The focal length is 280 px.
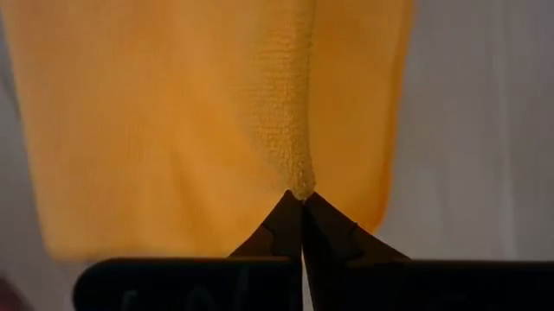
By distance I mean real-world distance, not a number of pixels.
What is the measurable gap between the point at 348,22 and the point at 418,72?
0.05 meters

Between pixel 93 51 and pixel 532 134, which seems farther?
pixel 532 134

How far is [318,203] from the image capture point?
0.09 metres

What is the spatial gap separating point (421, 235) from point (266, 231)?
0.14m

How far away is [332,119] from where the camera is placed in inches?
6.19

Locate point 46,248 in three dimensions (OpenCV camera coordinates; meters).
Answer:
(-0.135, 0.052, 0.161)

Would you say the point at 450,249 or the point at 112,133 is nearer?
the point at 112,133

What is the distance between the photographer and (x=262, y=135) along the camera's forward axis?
131 millimetres

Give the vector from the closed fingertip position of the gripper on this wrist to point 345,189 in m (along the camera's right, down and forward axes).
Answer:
(0.029, 0.000, 0.056)

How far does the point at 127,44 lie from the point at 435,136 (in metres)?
0.18

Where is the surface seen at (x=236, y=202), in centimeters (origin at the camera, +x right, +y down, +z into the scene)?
(-2.2, 2.3, 14.7)

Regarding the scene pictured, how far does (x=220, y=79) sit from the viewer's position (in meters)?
0.14

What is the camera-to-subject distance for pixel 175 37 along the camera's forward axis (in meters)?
0.14

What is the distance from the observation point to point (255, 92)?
0.13 metres

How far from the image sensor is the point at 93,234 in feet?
0.53

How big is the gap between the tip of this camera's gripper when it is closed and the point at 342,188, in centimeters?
6.2

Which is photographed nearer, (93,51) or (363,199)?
(93,51)

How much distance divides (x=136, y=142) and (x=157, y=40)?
55 millimetres

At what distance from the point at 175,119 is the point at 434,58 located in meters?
0.15

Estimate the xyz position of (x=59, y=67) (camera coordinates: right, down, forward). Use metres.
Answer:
(-0.111, -0.046, 0.140)

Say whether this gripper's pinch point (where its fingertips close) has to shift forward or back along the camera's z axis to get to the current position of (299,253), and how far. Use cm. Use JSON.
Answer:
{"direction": "back", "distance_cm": 4.8}

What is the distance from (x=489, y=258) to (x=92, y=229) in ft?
0.82

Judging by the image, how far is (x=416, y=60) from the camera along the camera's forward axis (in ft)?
0.51

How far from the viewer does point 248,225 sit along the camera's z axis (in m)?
0.15

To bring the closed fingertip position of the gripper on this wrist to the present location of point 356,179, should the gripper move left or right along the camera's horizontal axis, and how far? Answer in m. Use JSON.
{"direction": "right", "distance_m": 0.035}
